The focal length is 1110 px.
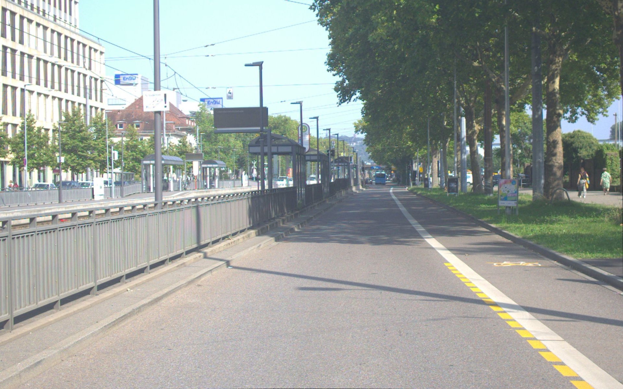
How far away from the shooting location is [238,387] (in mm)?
8261

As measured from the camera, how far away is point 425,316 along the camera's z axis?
12.9 meters

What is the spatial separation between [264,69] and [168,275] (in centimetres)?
1725

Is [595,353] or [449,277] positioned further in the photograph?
[449,277]

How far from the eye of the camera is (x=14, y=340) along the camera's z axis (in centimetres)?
939

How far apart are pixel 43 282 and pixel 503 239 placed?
19053mm

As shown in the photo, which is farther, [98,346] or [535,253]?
[535,253]

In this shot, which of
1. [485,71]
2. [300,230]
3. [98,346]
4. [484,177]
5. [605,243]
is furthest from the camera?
[484,177]

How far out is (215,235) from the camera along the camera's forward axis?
2026 centimetres

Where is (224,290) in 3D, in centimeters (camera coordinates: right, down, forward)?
(-118, 139, 1549)

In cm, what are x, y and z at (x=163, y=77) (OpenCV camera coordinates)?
(-223, -171, 1696)

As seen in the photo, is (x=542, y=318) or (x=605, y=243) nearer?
(x=542, y=318)

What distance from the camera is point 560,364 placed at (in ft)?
31.3

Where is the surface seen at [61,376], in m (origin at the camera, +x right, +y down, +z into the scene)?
(-1.92, 1.43, 8.63)

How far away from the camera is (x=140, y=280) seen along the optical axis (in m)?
14.9

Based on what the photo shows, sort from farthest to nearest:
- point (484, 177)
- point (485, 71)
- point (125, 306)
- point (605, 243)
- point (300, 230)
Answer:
1. point (484, 177)
2. point (485, 71)
3. point (300, 230)
4. point (605, 243)
5. point (125, 306)

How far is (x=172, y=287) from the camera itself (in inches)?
579

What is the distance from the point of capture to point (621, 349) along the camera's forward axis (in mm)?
10505

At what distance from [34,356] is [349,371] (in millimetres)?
2546

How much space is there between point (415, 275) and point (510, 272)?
1.77 m

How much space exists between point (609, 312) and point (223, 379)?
6.34m

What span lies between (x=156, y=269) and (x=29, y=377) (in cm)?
716

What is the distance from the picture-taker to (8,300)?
30.2 feet
